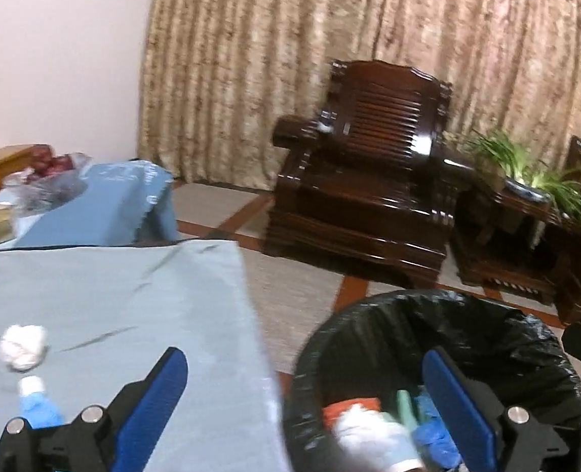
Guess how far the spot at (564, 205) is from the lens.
1.118 m
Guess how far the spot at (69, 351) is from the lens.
0.264 m
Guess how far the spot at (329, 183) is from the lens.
1.353 m
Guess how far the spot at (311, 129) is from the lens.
1.240 m
